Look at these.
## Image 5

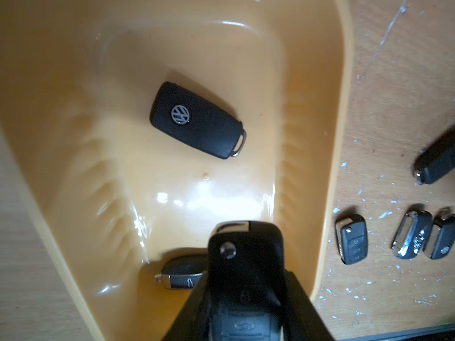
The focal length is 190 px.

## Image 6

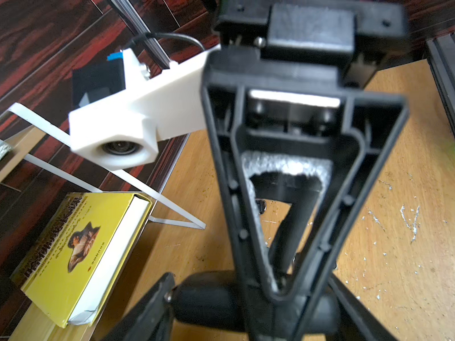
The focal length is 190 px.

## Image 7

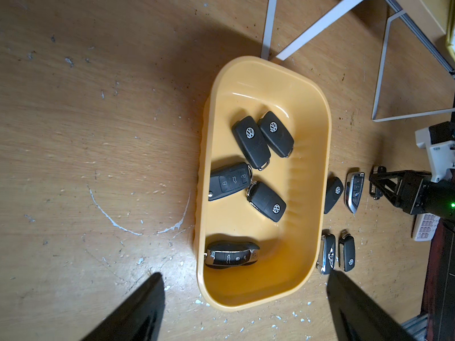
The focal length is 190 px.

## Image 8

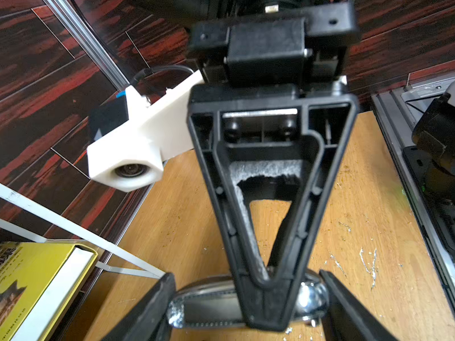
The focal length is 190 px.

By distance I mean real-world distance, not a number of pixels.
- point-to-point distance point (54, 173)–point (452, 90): 74.5 cm
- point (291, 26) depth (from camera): 6.6 cm
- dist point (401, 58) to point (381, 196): 33.0 cm
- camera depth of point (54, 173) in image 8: 50.4 cm
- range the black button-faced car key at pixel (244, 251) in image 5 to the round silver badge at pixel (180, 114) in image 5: 10.0 cm
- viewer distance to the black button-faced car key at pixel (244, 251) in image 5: 7.3 cm
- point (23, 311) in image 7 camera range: 18.8 cm
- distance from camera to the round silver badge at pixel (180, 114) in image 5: 13.8 cm
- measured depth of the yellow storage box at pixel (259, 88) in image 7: 24.3 cm
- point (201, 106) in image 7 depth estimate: 24.0 cm
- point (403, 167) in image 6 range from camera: 31.1 cm
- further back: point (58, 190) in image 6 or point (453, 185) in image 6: point (58, 190) in image 6
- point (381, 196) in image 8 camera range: 32.4 cm
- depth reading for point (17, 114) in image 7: 17.9 cm
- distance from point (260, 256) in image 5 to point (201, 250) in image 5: 14.5 cm
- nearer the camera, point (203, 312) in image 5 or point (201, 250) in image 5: point (203, 312) in image 5
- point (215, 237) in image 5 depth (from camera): 7.5 cm
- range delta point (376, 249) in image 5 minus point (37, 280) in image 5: 6.6 cm
